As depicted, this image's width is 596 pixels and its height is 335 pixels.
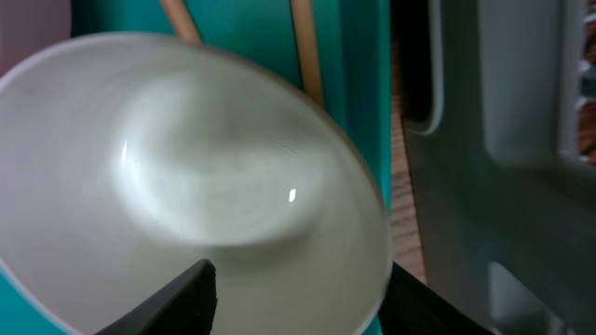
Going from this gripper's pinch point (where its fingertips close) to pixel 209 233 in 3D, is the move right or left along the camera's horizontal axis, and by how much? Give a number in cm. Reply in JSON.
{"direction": "left", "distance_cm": 3.8}

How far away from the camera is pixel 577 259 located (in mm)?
63

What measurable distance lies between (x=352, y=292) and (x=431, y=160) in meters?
0.058

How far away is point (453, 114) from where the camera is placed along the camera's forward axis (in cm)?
9.2

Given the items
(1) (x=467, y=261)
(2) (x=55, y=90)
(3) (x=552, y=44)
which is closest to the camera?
(3) (x=552, y=44)

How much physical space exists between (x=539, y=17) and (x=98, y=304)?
153 mm

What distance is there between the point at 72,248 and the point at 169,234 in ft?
0.113

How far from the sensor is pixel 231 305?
125mm

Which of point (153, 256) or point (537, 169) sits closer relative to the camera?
point (537, 169)

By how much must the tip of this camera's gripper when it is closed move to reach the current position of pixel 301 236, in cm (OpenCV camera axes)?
(0.3, -0.5, 3.4)

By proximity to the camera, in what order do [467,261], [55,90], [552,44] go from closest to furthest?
[552,44] < [55,90] < [467,261]

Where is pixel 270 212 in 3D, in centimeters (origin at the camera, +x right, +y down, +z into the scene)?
(-1.1, 2.0, 13.2)

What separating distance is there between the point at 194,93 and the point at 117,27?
0.130 feet

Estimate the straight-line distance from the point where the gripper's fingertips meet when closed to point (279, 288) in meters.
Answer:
0.034

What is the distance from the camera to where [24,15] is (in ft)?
0.345

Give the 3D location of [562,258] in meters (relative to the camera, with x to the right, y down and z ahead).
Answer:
(0.059, 0.020, 0.067)

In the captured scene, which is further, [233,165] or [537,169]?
[233,165]

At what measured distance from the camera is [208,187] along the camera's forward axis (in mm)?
127

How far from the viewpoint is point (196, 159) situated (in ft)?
0.399

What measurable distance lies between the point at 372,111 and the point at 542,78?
0.057 metres

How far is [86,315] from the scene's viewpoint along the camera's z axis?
0.348 feet

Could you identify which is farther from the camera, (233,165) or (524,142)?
(233,165)

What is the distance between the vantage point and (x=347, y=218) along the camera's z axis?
4.29 inches

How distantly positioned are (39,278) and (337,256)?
0.331 feet

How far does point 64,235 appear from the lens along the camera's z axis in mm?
105

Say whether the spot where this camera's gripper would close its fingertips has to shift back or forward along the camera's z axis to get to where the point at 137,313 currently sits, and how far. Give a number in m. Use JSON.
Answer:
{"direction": "back", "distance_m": 0.034}

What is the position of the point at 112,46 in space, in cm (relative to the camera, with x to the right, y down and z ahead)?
(-5.2, -3.4, 8.6)
